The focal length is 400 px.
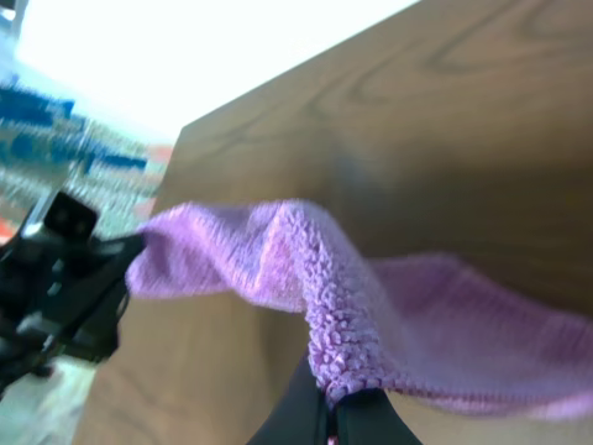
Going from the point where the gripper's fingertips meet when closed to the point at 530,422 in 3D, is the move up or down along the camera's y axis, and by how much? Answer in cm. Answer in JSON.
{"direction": "down", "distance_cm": 8.7}

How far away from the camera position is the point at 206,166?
2.533 feet

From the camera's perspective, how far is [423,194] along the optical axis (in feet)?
1.161

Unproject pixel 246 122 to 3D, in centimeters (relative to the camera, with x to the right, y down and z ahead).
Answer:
(-8.5, -17.2, 70.2)

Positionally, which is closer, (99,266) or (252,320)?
(99,266)

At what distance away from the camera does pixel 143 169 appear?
1129mm

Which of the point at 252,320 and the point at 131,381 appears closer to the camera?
the point at 252,320

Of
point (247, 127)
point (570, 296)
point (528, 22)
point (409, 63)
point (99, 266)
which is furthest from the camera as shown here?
point (247, 127)

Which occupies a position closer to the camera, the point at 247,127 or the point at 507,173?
the point at 507,173

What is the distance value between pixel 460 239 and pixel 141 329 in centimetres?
61.5

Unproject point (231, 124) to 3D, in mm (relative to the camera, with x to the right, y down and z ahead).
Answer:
(-118, -182, 753)

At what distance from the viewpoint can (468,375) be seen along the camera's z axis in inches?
10.08

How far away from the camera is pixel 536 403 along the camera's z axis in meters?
0.230

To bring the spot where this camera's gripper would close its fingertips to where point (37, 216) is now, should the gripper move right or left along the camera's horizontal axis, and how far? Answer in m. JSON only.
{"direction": "left", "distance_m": 0.211}

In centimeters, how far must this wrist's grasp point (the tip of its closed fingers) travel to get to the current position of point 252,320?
40.5

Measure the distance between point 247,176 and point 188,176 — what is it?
9.77 inches

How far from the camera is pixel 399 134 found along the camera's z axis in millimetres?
405

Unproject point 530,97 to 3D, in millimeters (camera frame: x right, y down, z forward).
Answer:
(186, -100, 304)

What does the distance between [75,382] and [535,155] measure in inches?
44.42

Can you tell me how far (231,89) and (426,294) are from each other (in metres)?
0.633

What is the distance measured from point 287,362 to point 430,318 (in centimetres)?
18.3

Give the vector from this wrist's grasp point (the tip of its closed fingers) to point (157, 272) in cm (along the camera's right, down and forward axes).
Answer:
(-9.8, -0.1, 17.7)

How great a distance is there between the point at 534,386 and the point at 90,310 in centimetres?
28.8

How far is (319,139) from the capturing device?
51.4cm

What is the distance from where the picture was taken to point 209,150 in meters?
0.789

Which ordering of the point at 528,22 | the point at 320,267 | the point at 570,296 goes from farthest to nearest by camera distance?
the point at 528,22 > the point at 570,296 > the point at 320,267

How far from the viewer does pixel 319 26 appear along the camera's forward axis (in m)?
0.566
